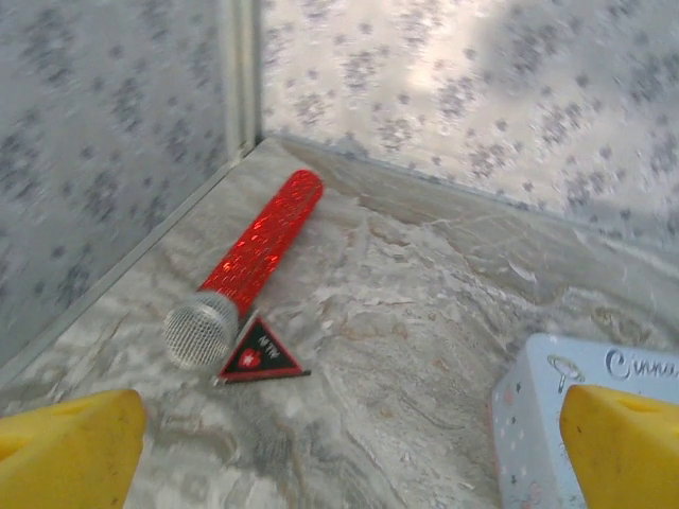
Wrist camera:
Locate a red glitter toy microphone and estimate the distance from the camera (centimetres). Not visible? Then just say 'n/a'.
(259, 248), 34.4 centimetres

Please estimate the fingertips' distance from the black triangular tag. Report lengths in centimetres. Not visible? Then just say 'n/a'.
It's 22.7 centimetres.

